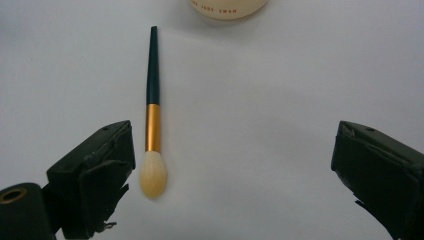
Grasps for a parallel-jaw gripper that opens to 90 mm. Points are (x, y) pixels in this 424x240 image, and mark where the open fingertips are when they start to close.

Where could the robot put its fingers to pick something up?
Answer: [[138, 102], [171, 97]]

